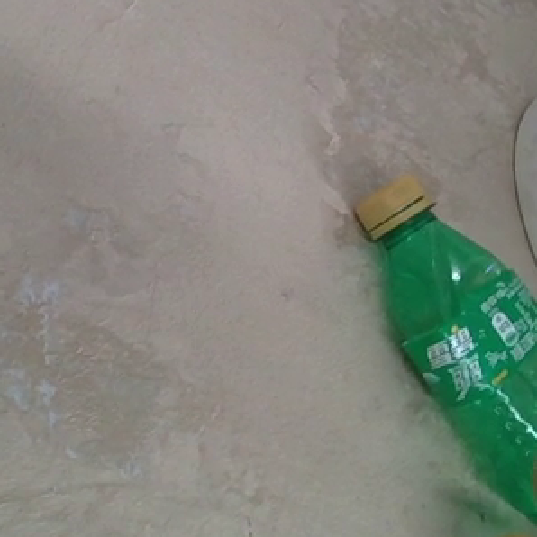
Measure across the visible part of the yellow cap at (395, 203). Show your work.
Real span ≈ 3.1 cm
Opposite edges: (360, 224), (423, 187)
Span in pixels = √((423 - 360)² + (224 - 187)²) = 73 px
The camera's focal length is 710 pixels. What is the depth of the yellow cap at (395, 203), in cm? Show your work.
Depth = focal length · real span / span in pixels = 710 · 3.1 / 73 = 30.2 cm
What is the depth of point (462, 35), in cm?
43.9
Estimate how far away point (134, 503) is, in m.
0.222
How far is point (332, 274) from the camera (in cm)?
30.4
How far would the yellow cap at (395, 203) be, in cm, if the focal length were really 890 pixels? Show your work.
Depth = focal length · real span / span in pixels = 890 · 3.1 / 73 = 37.8 cm
